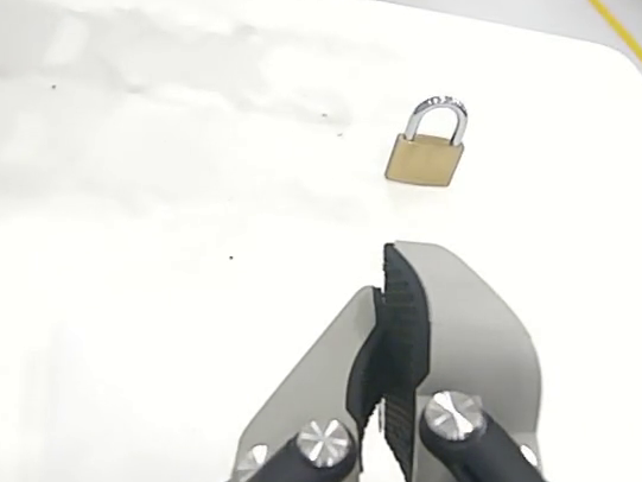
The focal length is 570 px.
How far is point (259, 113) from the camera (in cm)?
39.7
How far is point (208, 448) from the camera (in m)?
0.228
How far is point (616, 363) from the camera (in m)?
0.316
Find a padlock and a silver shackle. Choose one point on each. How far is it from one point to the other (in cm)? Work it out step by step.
Padlock: at (423, 158), depth: about 37.1 cm
Silver shackle: at (459, 111), depth: about 35.6 cm
Gap in the image plane: about 3.4 cm
Depth gap = 37.1 - 35.6 = 1.5 cm
Total distance = sqrt(gap in the image plane^2 + depth gap^2) = sqrt(3.4^2 + 1.5^2) = 3.7 cm
